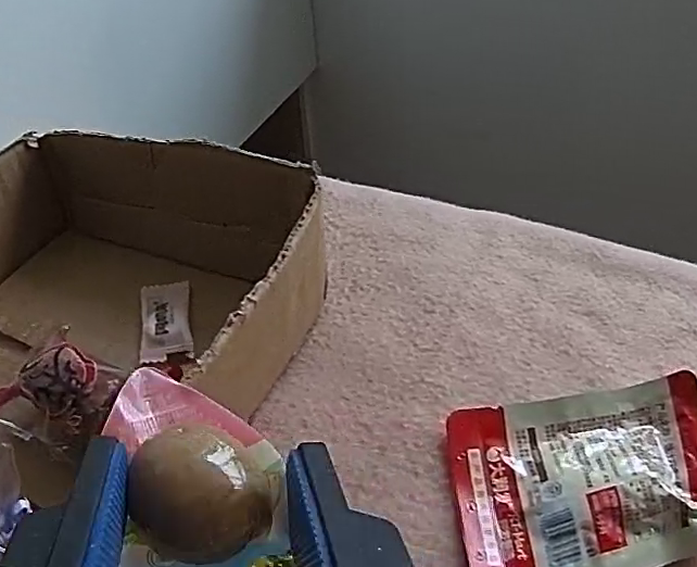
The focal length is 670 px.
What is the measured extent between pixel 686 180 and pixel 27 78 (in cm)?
67.7

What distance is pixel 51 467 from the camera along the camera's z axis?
224 mm

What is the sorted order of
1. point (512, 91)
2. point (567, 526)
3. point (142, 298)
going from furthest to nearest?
point (512, 91) > point (142, 298) > point (567, 526)

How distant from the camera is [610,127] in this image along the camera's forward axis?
70.0cm

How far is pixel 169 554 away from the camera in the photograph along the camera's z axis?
11.0cm

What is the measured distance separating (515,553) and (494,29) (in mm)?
611

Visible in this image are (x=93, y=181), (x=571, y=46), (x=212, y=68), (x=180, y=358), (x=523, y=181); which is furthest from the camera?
(x=523, y=181)

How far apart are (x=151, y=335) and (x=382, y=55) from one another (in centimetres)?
57.8

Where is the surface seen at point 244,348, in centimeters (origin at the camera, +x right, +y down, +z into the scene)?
(-3.3, 2.1, 21.0)

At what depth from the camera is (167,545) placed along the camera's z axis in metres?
0.109

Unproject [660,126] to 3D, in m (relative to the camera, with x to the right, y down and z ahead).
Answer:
(0.354, -0.169, 0.674)

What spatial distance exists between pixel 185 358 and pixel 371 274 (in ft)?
0.313

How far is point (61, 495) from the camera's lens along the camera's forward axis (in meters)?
0.215

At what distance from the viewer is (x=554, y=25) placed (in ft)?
2.147

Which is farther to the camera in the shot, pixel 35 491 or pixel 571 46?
pixel 571 46

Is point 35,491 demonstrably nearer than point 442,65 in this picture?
Yes

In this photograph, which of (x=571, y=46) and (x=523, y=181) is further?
(x=523, y=181)

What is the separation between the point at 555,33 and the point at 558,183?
182mm

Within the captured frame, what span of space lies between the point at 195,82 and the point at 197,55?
24mm

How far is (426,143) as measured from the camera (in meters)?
0.808

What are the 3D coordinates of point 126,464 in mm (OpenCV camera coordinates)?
(-39, 33, 113)

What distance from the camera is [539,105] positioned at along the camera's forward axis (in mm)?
719

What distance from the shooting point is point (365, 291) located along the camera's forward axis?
30.0 centimetres
